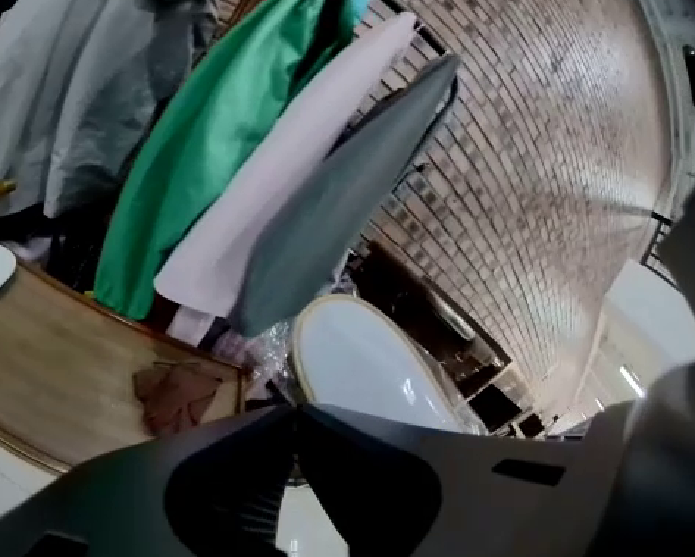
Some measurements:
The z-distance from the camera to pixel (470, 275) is 1.028 m.
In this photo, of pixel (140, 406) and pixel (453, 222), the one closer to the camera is pixel (140, 406).
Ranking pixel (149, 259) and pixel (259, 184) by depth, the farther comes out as pixel (149, 259).
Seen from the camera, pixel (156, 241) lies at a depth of 0.200 m.
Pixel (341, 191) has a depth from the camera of 0.246 m.
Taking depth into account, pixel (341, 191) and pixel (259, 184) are 0.092 m apart.
